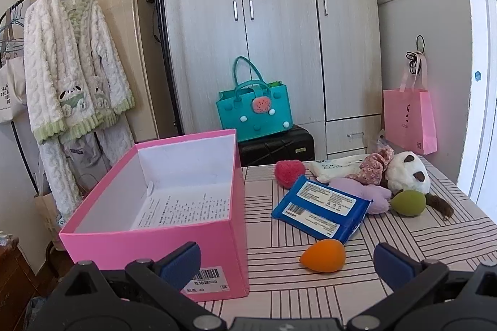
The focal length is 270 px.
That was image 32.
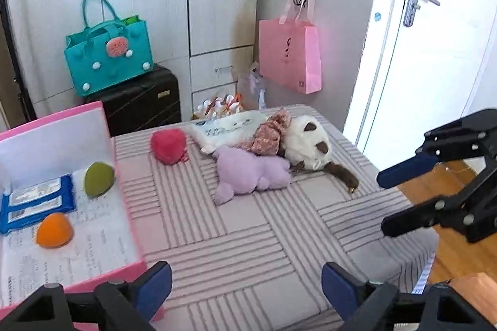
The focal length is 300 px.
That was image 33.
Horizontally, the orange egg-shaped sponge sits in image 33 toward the left.
